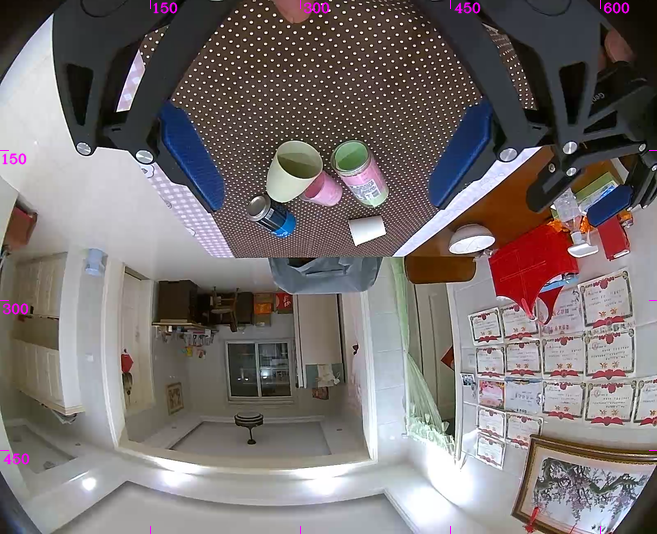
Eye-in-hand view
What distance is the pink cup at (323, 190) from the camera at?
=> about 0.43m
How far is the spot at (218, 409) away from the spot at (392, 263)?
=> about 4.47m
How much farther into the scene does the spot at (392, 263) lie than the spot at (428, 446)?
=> about 0.82m
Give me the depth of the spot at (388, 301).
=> about 2.59m
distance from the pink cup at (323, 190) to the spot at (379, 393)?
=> about 2.43m
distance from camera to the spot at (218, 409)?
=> about 4.41m
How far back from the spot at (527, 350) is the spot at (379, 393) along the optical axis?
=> about 1.45m
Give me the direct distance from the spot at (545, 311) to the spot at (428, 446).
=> about 1.70m
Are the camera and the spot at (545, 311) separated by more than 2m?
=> no
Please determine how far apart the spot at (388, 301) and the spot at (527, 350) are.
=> about 1.69m
